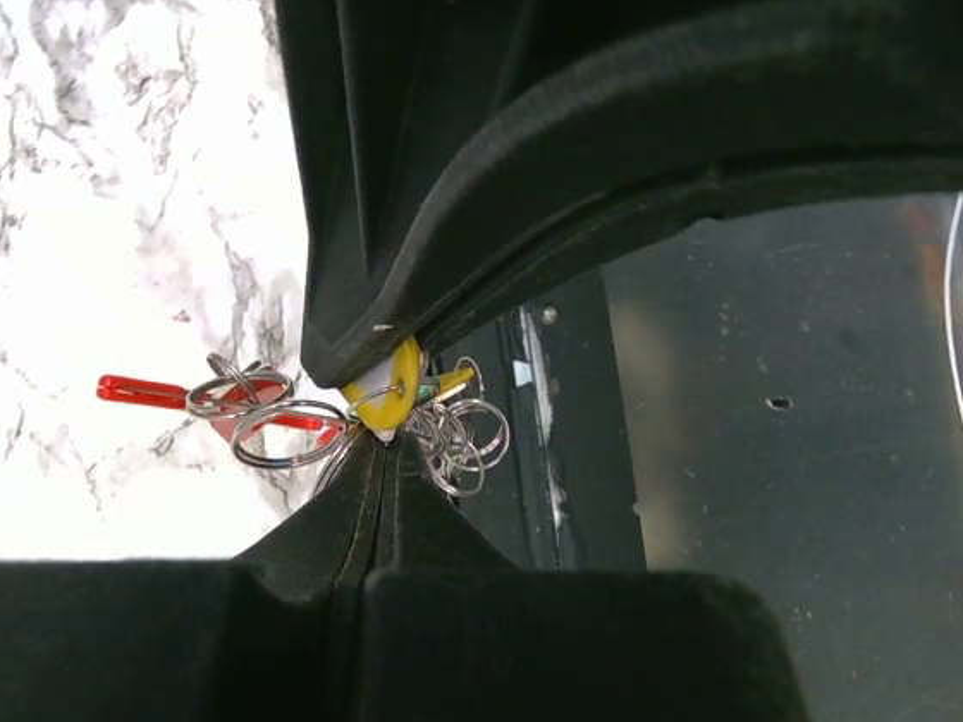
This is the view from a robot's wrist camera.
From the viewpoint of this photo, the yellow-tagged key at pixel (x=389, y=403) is 12.4 cm away.
